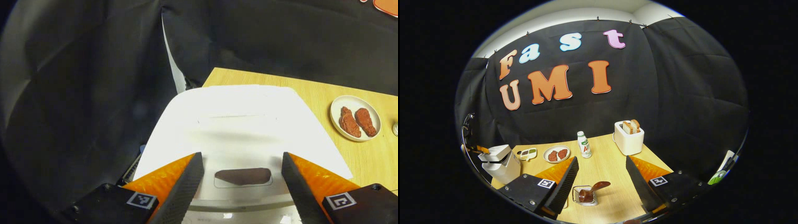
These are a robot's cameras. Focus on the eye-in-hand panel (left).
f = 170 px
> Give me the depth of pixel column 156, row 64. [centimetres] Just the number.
85.0
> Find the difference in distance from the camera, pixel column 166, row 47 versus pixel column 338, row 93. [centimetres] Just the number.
39.5
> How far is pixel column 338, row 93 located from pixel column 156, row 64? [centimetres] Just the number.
87.7
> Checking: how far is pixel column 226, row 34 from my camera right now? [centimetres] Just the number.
67.9
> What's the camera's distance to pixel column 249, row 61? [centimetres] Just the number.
72.9
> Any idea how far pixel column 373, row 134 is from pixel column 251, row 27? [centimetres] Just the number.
66.6
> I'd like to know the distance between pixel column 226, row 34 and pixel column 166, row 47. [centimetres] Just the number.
35.9
